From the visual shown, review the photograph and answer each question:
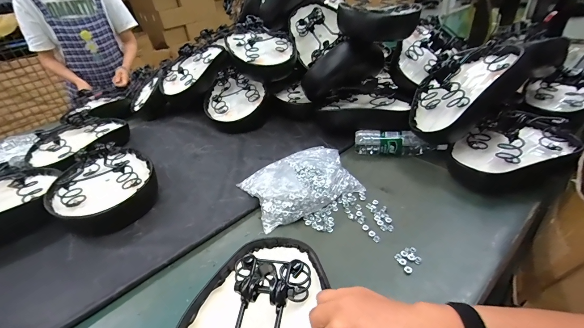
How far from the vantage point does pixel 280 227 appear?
58.7 cm

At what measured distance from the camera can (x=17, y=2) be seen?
107.6 centimetres

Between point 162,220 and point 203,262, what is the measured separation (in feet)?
0.522

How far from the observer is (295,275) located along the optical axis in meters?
0.366

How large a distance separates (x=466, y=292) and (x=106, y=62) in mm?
1552

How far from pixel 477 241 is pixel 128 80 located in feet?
4.590

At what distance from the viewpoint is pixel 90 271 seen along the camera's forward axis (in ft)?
1.717

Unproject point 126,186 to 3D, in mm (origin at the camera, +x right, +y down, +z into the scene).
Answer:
(-380, 51, 639)

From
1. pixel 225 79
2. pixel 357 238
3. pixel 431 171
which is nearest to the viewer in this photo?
pixel 357 238

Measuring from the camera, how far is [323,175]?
0.620 meters

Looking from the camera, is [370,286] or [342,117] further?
[342,117]

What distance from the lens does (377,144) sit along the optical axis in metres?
0.725

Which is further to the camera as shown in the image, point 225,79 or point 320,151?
point 225,79

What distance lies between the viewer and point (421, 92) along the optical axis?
66.8 cm

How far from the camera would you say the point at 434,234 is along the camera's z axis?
52.4cm

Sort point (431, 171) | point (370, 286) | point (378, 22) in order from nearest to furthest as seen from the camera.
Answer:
point (370, 286)
point (431, 171)
point (378, 22)

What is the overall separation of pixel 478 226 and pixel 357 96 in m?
0.505

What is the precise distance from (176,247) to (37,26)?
3.994 ft

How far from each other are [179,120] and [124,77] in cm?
42.1

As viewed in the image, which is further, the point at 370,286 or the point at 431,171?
the point at 431,171

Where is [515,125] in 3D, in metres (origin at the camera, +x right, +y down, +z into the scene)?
(0.454, -0.078, 0.564)

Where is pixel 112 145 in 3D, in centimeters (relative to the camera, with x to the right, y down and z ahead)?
(-44.6, -4.5, 69.0)

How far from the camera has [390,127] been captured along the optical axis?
2.369 feet
